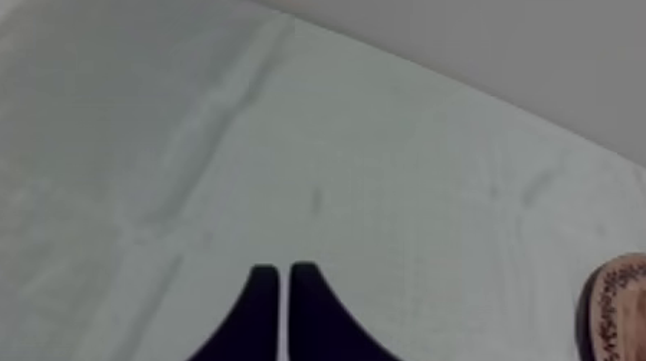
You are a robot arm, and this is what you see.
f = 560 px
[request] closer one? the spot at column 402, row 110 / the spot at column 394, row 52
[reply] The spot at column 402, row 110.
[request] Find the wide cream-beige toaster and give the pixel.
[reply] Wide cream-beige toaster not visible.
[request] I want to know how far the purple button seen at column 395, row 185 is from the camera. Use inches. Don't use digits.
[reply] No purple button visible.
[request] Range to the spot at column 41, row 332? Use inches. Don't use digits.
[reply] Eleven inches.
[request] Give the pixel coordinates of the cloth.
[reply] column 76, row 164
